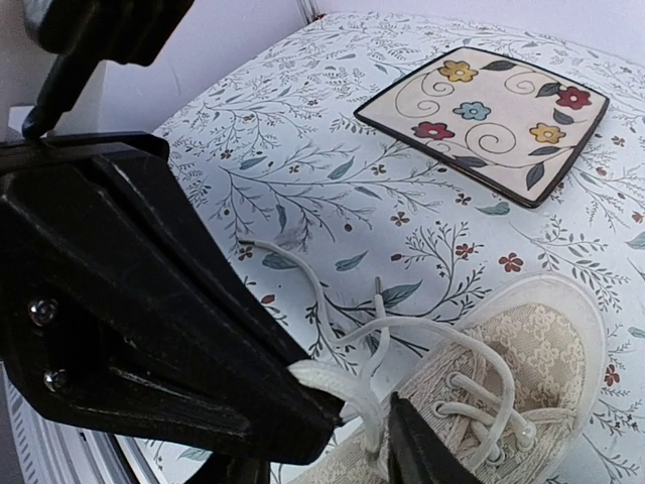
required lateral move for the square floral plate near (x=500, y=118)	Right.
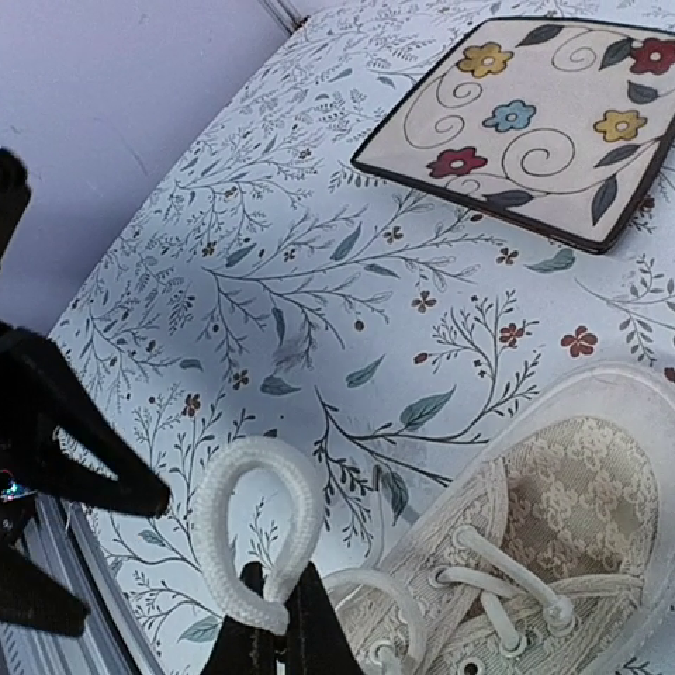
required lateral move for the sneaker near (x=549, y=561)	Right.
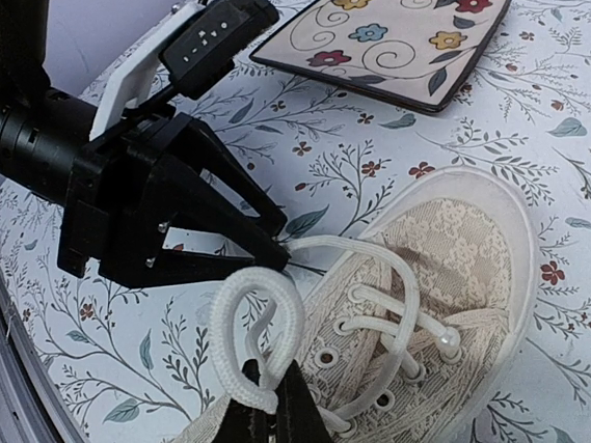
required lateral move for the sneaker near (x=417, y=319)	Right.
